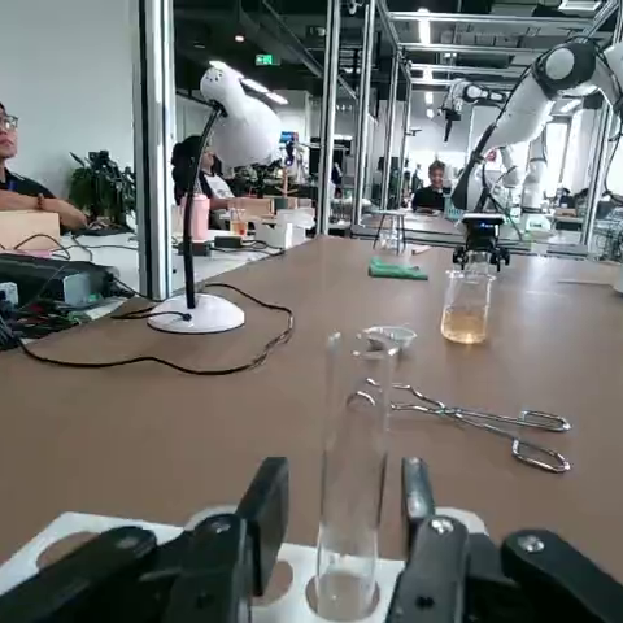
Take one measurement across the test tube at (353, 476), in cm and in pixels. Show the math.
Actual size ≈ 1.8 cm
Edge pixels: (320, 475), (384, 478)
Apparent size = sqrt((384 - 320)^2 + (478 - 475)^2) = 64 px
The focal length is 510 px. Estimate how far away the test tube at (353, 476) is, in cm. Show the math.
Depth = focal length * actual size / apparent size = 510 * 1.8 / 64 = 14.3 cm
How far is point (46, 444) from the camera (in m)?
0.40
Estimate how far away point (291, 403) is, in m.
0.51
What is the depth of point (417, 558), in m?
0.10
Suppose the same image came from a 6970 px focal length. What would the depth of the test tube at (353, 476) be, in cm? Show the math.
Depth = focal length * actual size / apparent size = 6970 * 1.8 / 64 = 196.0 cm
